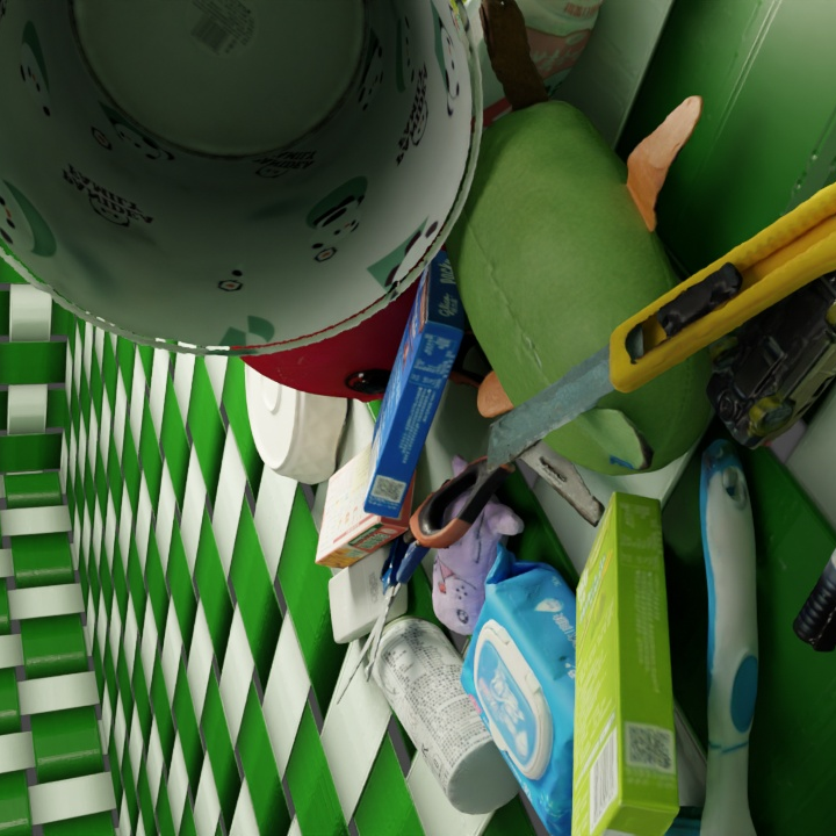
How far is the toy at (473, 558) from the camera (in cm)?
67.4
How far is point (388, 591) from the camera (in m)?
0.73
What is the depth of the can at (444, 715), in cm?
70.4
